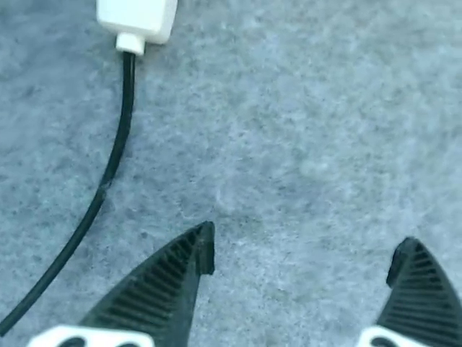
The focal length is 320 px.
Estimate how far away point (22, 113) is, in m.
0.150
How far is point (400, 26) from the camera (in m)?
0.149
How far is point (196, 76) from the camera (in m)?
0.149
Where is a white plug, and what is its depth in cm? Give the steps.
Location: (138, 22)
Opposite edges: (105, 27), (171, 27)
Span in the image = 171 - 105 = 66 px
Actual span ~ 2.7 cm
Depth = focal length * actual span / span in the image = 320 * 2.7 / 66 = 13.1 cm
